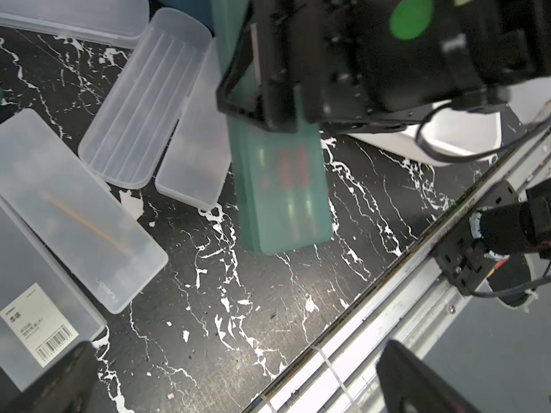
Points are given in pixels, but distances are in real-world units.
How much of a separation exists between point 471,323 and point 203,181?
0.389 meters

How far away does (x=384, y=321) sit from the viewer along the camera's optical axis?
377mm

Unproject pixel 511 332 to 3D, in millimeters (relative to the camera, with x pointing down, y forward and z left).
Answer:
(158, 447, -314)

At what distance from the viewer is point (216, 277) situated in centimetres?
31.0

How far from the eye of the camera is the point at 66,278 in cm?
24.2

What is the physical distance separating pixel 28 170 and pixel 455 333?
518mm

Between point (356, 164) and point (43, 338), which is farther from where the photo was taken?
point (356, 164)

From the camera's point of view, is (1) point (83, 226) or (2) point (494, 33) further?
(1) point (83, 226)

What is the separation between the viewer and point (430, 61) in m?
0.115

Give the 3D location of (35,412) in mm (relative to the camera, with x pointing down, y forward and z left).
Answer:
(43, 61, 54)

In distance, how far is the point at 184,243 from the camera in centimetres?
30.3

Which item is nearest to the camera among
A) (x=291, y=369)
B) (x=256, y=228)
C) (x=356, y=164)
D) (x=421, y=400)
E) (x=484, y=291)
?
(x=421, y=400)

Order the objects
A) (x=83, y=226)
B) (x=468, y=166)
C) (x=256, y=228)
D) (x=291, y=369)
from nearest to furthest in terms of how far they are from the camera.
1. (x=256, y=228)
2. (x=83, y=226)
3. (x=291, y=369)
4. (x=468, y=166)

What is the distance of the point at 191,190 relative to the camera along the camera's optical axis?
30.4cm

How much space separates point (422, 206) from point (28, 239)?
472mm

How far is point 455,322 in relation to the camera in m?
0.415

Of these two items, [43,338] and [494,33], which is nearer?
[494,33]

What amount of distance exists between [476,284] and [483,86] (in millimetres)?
396

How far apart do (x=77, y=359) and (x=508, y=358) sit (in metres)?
0.524

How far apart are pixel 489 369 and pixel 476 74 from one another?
43.5cm

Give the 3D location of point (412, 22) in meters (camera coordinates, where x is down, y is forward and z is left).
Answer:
(-0.066, 0.115, -0.051)

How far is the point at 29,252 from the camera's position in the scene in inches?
9.19

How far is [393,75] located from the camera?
12.5 cm
